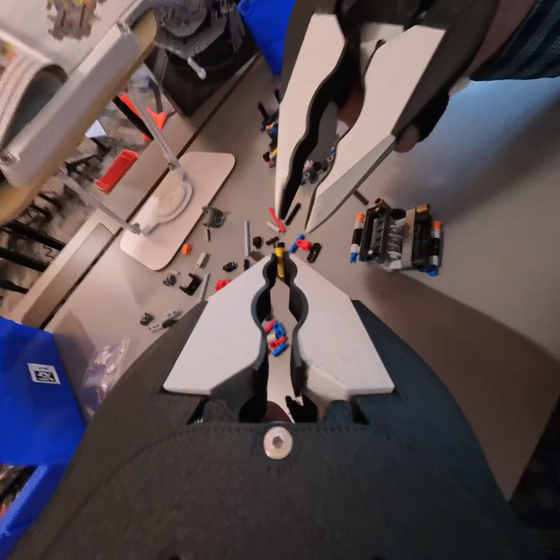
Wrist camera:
The estimated depth of the spot at pixel x=509, y=515 from the camera is 43mm.
For the spot at pixel x=386, y=110 versus the spot at pixel x=93, y=39, the deeper object is the spot at pixel x=93, y=39.
The estimated depth of the spot at pixel x=281, y=295 from the camera is 245mm.
Of the spot at pixel x=544, y=71 and the spot at pixel x=142, y=5, the camera is closer to the spot at pixel x=544, y=71.
The distance between the lens and the spot at pixel x=435, y=395 is 62mm.
The distance separating the spot at pixel x=142, y=5 and the spot at pixel x=544, y=71 is roughly 409mm.
